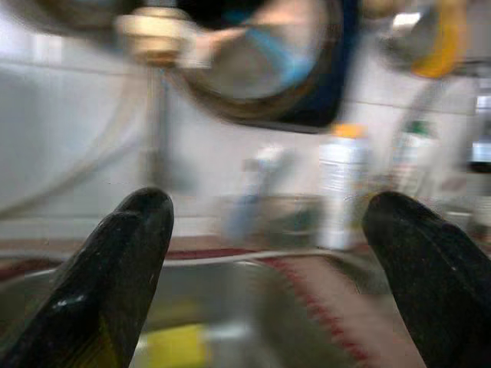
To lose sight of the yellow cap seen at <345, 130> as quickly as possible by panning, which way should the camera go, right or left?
left
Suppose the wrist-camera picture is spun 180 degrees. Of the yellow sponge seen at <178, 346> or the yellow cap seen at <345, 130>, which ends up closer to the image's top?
the yellow sponge
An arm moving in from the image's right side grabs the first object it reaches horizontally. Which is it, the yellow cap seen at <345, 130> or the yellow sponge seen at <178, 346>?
the yellow cap
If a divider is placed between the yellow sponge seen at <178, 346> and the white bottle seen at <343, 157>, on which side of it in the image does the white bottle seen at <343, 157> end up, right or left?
right
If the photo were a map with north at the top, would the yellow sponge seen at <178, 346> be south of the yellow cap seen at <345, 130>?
yes
